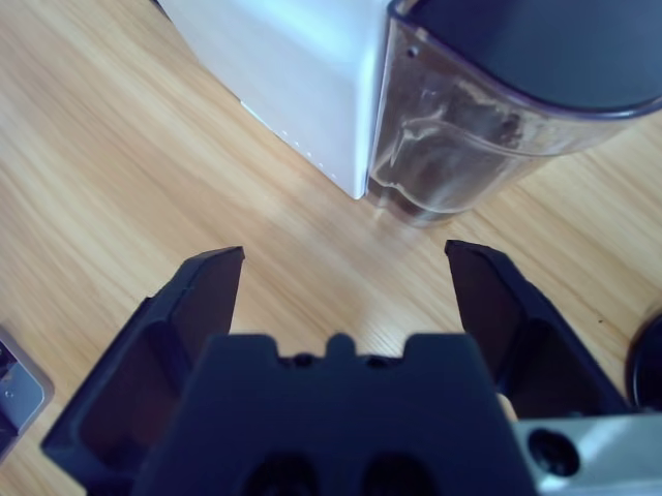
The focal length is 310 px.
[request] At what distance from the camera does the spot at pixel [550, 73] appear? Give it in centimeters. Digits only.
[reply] 7.1
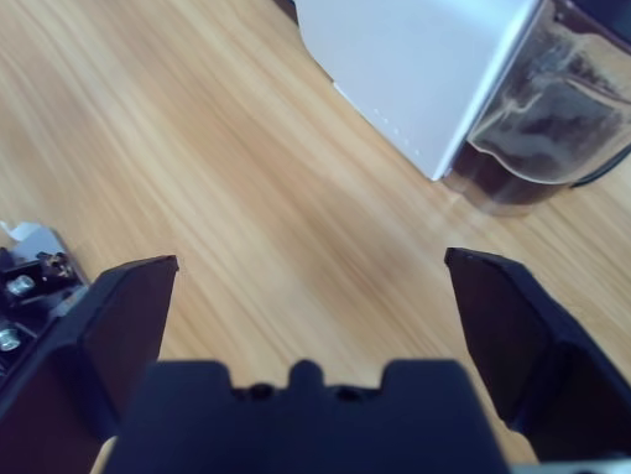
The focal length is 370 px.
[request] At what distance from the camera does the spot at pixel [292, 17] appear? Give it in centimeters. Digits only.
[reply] 36.0
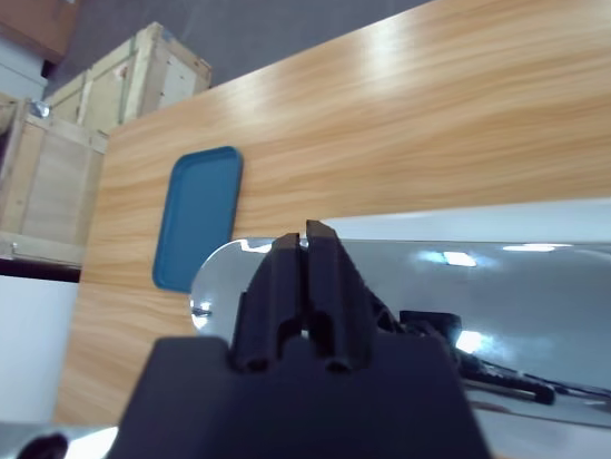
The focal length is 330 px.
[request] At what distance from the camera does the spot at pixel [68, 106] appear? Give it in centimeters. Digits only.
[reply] 179.1
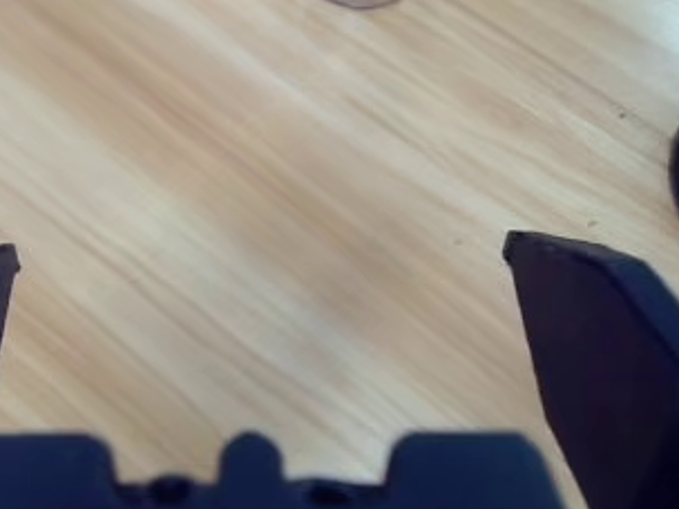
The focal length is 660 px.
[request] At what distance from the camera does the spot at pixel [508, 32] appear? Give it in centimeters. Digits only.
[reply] 38.2
